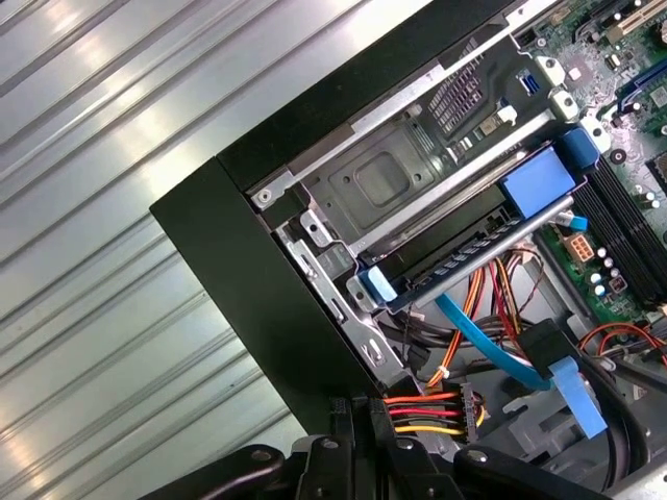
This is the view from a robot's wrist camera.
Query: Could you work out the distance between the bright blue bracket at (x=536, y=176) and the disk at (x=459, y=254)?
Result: 1.9 inches
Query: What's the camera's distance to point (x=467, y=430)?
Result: 6.5 inches
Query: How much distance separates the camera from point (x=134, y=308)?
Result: 13.7 inches
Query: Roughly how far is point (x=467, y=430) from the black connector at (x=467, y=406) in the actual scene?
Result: 0.4 inches
